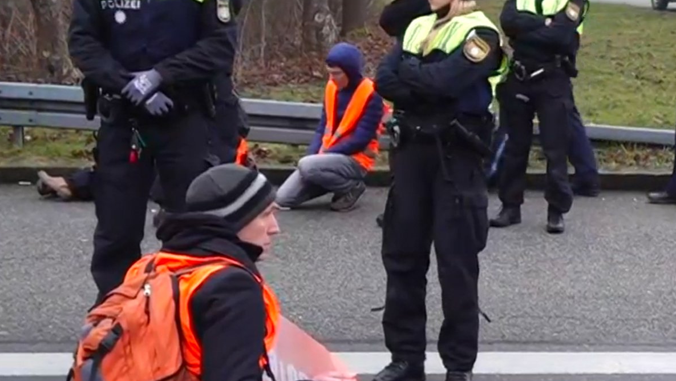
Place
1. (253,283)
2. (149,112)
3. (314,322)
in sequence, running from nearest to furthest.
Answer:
(253,283) < (149,112) < (314,322)

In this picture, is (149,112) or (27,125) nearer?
(149,112)

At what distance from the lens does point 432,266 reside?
7734 millimetres

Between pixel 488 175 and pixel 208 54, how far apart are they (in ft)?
13.6

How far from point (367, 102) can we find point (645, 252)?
2.04 m

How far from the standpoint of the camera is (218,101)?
302 inches

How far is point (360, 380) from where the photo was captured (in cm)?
569

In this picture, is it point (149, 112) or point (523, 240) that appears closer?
point (149, 112)

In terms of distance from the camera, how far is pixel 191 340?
10.5 feet

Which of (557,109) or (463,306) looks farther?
(557,109)

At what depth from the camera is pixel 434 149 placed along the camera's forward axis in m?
5.37

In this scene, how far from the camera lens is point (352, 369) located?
5814 mm

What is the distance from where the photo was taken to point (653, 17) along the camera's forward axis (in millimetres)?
25999

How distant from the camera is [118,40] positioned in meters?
5.49

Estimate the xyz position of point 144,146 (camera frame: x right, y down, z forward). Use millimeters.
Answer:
(-794, -180, 5465)

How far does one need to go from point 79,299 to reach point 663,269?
3.33 meters

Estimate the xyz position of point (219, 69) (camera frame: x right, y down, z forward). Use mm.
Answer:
(-489, -498, 5508)

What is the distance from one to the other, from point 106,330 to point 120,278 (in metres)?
2.34

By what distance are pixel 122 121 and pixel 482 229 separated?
5.02 feet

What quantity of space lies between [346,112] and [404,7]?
2.17 metres

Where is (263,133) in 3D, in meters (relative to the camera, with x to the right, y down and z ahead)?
(-0.57, -0.43, 10.20)

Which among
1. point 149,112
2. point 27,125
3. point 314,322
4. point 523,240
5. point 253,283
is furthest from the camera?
point 27,125

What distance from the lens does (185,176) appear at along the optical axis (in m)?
5.44
